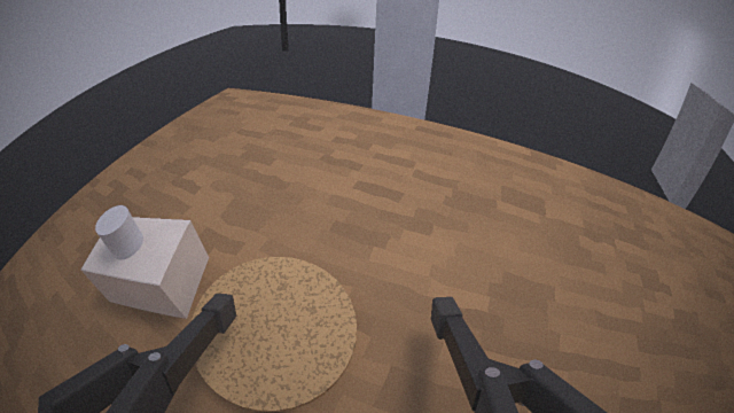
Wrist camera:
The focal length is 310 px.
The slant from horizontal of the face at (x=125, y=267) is 0°.
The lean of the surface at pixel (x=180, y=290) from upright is 0°.
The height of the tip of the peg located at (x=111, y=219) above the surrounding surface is 19 mm.
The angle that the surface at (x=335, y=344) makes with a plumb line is 90°.
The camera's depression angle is 42°.
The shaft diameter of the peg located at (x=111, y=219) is 21 mm.
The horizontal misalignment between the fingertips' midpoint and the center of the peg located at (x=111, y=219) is 116 mm.
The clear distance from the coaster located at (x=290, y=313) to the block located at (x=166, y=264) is 6 mm.
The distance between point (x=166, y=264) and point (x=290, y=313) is 66 mm.
